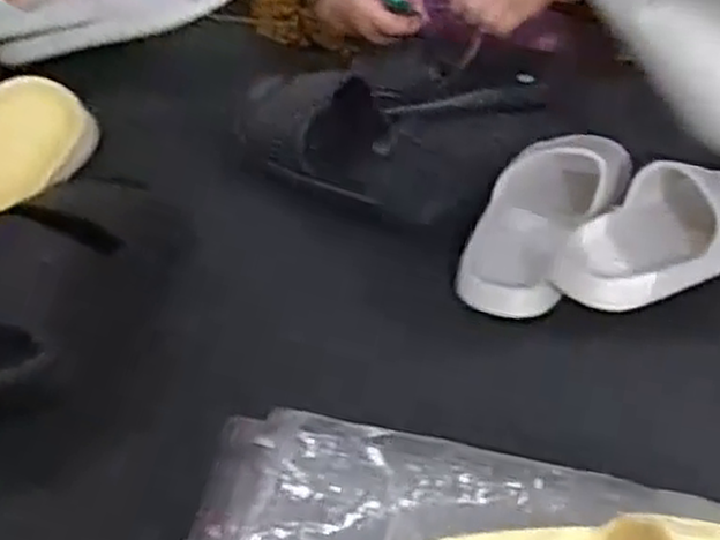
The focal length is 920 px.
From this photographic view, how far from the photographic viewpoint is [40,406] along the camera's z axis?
687 millimetres

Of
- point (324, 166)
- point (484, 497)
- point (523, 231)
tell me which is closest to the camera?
point (484, 497)

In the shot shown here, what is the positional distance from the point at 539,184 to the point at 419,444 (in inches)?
11.84

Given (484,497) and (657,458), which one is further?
(657,458)

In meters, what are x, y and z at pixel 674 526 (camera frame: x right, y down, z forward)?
(0.160, 0.132, 0.453)

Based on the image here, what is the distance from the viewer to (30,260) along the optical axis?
700mm

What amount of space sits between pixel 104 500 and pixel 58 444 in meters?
0.050

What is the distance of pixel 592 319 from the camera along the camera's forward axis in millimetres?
712

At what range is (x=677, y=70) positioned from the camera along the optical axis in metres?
0.591

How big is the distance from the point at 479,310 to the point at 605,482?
0.216 metres

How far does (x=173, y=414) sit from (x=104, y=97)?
0.425 metres

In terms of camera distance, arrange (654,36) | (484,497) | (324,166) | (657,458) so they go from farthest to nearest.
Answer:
(324,166), (657,458), (654,36), (484,497)

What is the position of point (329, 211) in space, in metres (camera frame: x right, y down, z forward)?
(-0.023, -0.050, 0.801)

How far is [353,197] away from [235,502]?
33.4cm

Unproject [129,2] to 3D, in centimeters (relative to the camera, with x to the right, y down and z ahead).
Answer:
(-24.6, -29.5, 106.4)

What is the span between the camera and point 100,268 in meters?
0.720

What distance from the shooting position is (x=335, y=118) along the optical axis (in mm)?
871

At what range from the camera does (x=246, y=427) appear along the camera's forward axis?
1.812ft

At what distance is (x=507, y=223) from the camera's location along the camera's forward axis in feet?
2.490

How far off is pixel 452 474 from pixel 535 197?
298 millimetres

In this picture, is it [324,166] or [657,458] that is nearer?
[657,458]

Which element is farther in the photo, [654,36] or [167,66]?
[167,66]

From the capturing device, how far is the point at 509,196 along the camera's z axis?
2.511 ft
